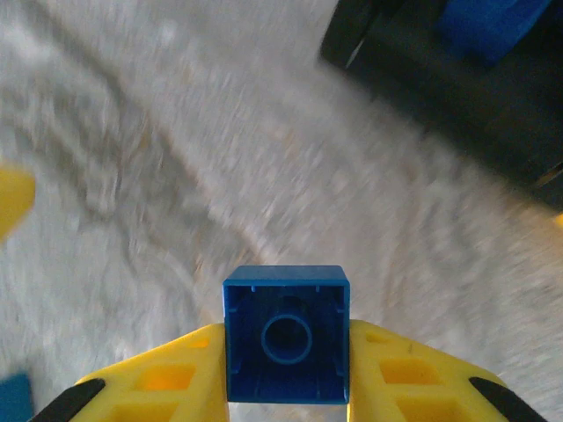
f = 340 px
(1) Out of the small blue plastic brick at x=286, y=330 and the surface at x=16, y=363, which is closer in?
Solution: small blue plastic brick at x=286, y=330
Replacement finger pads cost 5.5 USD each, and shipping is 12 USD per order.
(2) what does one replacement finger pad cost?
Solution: One replacement finger pad costs 5.5 USD.
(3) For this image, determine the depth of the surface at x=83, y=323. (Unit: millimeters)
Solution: 174
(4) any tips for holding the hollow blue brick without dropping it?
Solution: Keep a steady, moderate squeeze on its opposite flat sides so it doesn't slip or tilt.
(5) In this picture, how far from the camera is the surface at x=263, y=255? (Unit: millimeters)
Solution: 172
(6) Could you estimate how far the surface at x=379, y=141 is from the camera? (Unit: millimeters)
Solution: 174
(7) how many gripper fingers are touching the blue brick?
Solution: Two
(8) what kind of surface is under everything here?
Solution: Grey, marbled, stone-like surface
